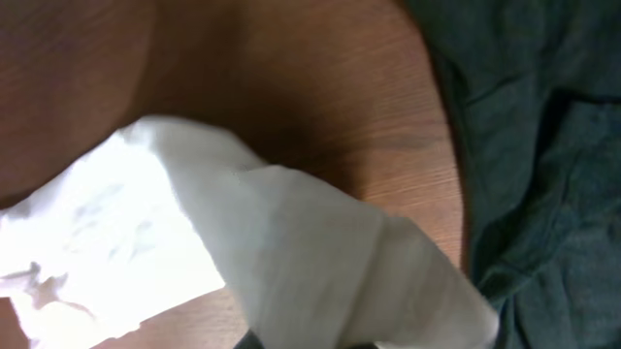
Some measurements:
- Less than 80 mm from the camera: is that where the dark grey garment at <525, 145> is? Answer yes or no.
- No
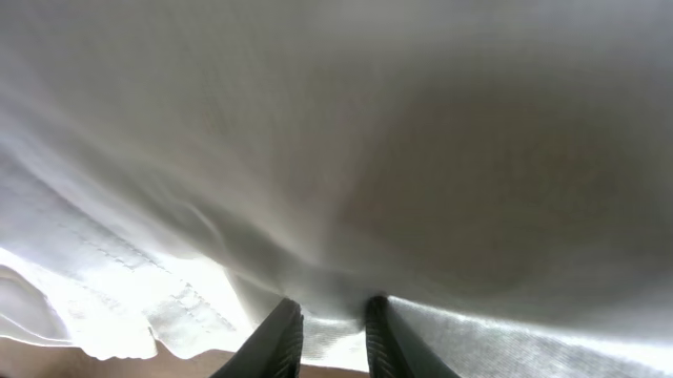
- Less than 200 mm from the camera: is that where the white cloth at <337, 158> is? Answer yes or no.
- Yes
